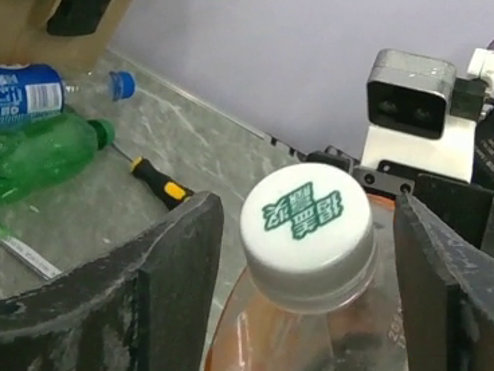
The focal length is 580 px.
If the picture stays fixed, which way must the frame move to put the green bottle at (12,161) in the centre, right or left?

Left.

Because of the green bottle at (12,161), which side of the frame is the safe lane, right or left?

Right.

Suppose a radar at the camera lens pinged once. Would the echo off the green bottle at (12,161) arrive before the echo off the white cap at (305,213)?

No.

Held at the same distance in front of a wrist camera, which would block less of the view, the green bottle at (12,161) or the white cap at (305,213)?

The white cap.

